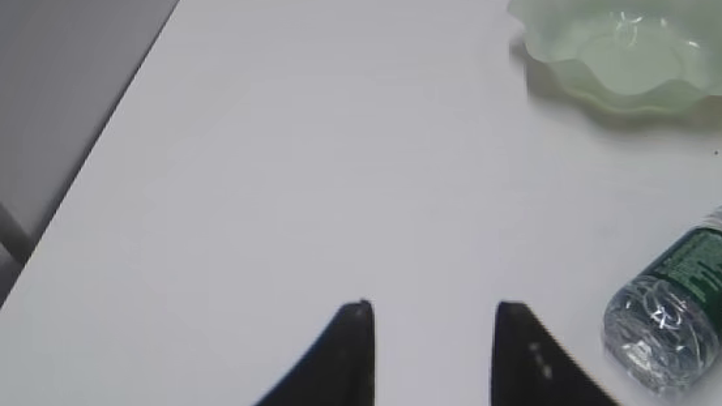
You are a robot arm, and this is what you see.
Q: how far is the bottle at (705, 295) in front of gripper along the direction its pointing
A: about 7.8 inches
Q: If I wanted my jaws lined up with the bottle at (705, 295), how far would I slide sideways?
A: right by 5.8 inches
